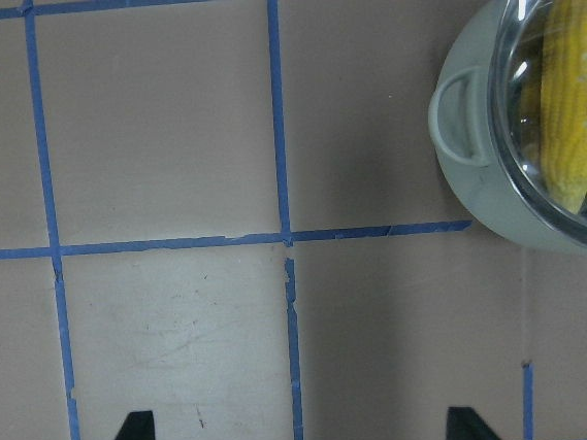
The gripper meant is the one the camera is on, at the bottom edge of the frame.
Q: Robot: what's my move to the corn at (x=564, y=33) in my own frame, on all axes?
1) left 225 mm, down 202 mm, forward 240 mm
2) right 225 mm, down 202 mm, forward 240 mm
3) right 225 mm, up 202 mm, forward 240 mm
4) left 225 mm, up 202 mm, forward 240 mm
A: 3)
